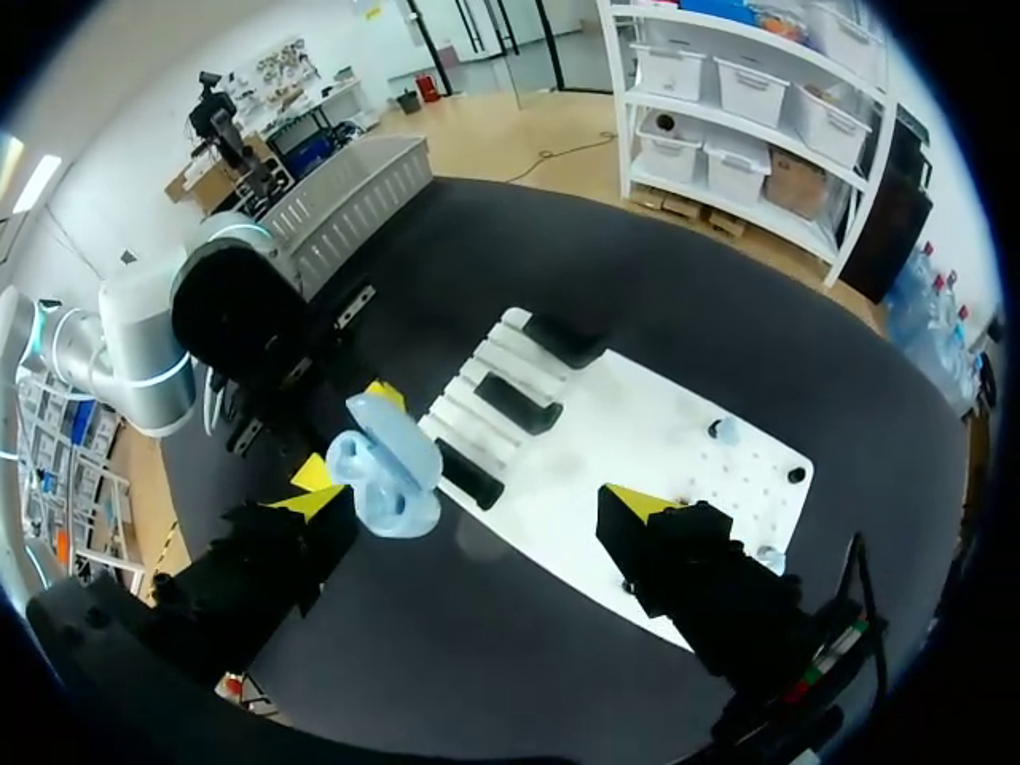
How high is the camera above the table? roughly 23.5 centimetres
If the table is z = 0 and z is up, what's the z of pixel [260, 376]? roughly 12.9 centimetres
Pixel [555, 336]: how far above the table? roughly 3.0 centimetres
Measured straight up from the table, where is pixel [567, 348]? roughly 2.9 centimetres
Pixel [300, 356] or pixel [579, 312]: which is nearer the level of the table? pixel [579, 312]
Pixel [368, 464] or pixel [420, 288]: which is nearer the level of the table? pixel [420, 288]
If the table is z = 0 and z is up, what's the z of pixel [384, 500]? roughly 12.7 centimetres
